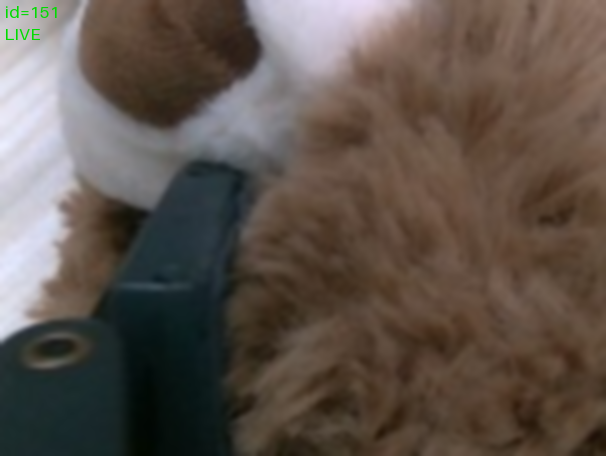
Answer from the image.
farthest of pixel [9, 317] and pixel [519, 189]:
Pixel [9, 317].
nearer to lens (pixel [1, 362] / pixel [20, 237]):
Pixel [1, 362].
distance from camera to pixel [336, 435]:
7.9 cm.
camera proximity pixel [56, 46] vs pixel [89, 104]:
Pixel [89, 104].
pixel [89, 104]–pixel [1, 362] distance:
4.8 cm.
